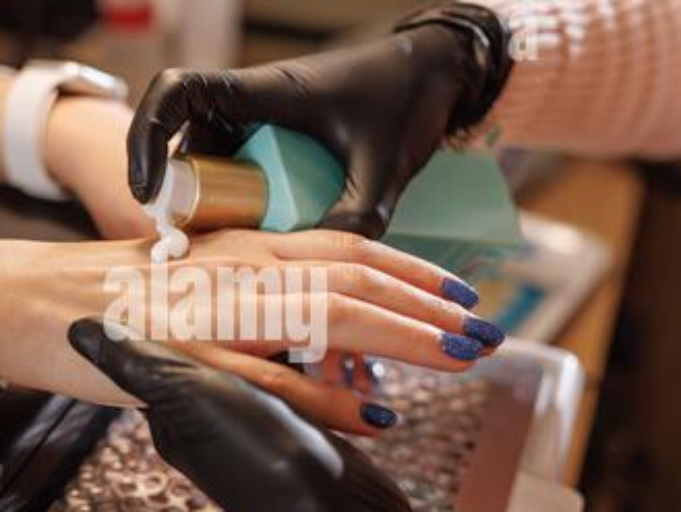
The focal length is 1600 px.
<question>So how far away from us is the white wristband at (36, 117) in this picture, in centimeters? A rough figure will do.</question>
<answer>Somewhere near 75 cm.</answer>
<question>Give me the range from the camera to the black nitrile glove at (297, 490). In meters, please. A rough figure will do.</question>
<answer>0.54 m, roughly.</answer>
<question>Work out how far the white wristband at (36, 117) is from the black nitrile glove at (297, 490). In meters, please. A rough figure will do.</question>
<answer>Just about 0.29 m.</answer>
